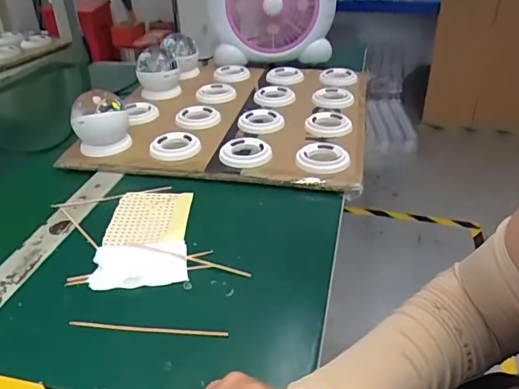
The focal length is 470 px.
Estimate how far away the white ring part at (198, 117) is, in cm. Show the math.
Opposite edges: (175, 117), (221, 117)
Real span ≈ 7.7 cm
Span in pixels = 221 - 175 = 46 px
Distance = focal length · real span / span in pixels = 470 · 7.7 / 46 = 78.7 cm
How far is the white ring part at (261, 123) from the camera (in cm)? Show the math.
Opposite edges: (237, 122), (285, 122)
Real span ≈ 7.7 cm
Span in pixels = 285 - 237 = 48 px
Distance = focal length · real span / span in pixels = 470 · 7.7 / 48 = 75.4 cm
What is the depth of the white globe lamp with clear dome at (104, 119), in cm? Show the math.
Opposite edges: (100, 89), (100, 157)
Real span ≈ 10.0 cm
Span in pixels = 157 - 89 = 68 px
Distance = focal length · real span / span in pixels = 470 · 10.0 / 68 = 69.1 cm
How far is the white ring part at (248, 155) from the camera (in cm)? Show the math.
Opposite edges: (218, 153), (272, 153)
Real span ≈ 7.6 cm
Span in pixels = 272 - 218 = 54 px
Distance = focal length · real span / span in pixels = 470 · 7.6 / 54 = 66.1 cm
